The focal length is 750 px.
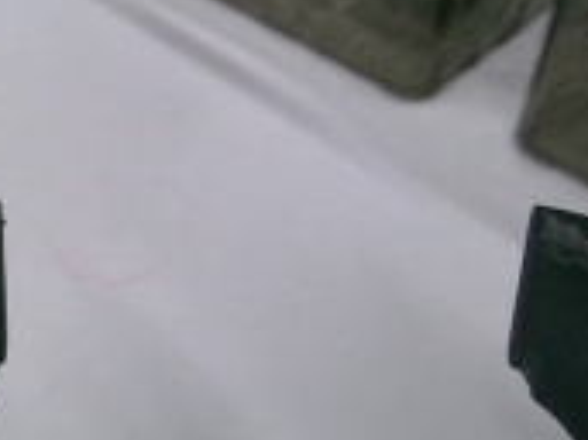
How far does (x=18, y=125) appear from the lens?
23.3 cm

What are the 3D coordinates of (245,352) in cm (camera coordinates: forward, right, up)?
(17.8, -1.2, -3.1)

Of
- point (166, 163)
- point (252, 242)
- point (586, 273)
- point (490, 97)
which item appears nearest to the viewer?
point (586, 273)

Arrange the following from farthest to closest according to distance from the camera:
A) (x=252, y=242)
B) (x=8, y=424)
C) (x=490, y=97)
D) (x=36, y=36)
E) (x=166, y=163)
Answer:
(x=36, y=36), (x=490, y=97), (x=166, y=163), (x=252, y=242), (x=8, y=424)

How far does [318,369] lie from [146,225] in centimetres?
6.3

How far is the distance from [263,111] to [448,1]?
63 millimetres

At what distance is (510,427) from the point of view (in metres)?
0.17

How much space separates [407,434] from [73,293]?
8.8cm

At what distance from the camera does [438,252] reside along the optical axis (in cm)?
20.1

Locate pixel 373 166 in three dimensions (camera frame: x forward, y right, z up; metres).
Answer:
(0.222, 0.022, 0.016)

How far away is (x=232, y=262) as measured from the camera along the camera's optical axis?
0.20m

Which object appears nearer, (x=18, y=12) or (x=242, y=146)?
(x=242, y=146)

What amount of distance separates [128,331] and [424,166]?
9.8cm

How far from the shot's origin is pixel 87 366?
0.572ft

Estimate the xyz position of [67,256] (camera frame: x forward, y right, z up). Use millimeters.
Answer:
(197, -61, -10)

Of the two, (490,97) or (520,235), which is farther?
(490,97)

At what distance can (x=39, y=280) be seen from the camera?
0.627 feet

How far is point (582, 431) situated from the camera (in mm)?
91

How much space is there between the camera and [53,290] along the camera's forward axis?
0.620ft

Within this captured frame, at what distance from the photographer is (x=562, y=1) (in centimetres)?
19.4

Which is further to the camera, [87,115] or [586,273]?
[87,115]

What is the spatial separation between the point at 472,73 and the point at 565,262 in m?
0.17

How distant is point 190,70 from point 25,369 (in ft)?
0.40
